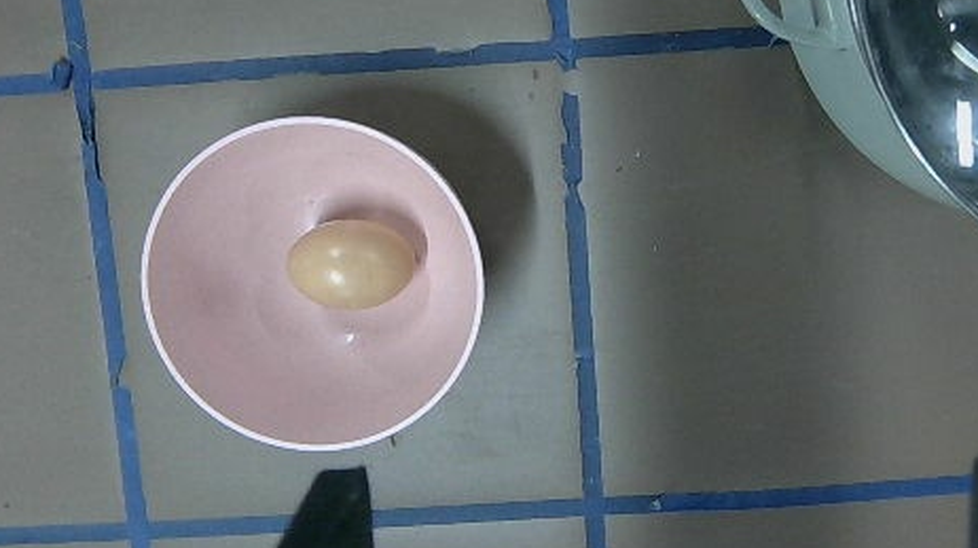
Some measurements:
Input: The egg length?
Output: 5.9 centimetres
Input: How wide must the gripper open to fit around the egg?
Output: 4.1 centimetres
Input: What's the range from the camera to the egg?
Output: 45.2 centimetres
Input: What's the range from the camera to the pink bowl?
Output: 47.0 centimetres
